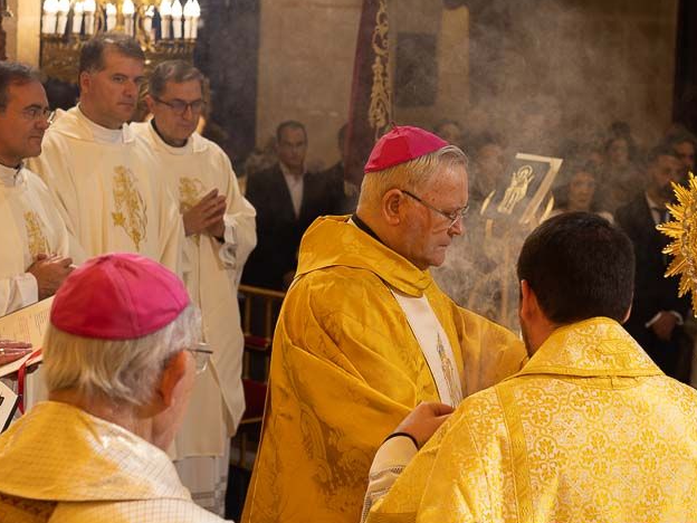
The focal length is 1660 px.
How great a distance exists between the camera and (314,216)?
942 cm

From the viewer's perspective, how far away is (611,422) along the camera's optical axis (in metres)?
3.36

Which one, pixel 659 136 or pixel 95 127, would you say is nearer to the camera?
pixel 95 127

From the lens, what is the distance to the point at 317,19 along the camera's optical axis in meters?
12.0

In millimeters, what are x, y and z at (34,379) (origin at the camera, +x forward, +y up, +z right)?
(5731, -401, -1071)

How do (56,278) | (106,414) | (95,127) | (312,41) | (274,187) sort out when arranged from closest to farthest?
(106,414) → (56,278) → (95,127) → (274,187) → (312,41)

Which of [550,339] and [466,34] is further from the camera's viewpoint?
[466,34]

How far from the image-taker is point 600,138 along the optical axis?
1244 centimetres

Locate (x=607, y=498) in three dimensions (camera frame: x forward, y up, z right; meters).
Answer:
(3.35, -0.48, 0.52)

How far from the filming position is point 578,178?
8.66m

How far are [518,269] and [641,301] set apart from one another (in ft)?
16.7

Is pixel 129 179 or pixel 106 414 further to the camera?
pixel 129 179

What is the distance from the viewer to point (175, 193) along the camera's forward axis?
7702 mm

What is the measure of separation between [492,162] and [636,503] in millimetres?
6081

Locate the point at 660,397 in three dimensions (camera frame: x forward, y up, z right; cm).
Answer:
(343, -28, 65)

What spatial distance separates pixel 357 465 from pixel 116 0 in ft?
17.3

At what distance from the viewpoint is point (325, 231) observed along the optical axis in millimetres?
4400

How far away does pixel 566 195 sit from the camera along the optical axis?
928cm

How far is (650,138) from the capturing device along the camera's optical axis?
1324 centimetres

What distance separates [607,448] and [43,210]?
361cm

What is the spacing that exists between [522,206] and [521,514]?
316cm

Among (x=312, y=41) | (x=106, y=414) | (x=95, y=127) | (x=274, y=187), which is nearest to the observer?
(x=106, y=414)

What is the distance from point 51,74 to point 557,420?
735 centimetres
